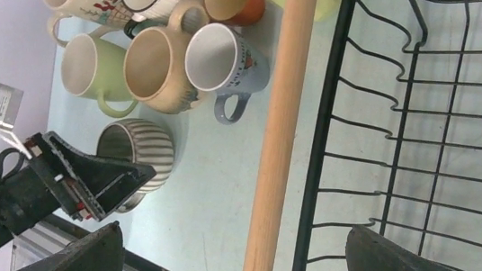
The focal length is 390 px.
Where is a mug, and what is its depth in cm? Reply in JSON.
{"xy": [225, 65], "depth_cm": 41.1}
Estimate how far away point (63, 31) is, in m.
0.699
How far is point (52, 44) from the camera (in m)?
0.780
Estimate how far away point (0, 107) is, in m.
0.362
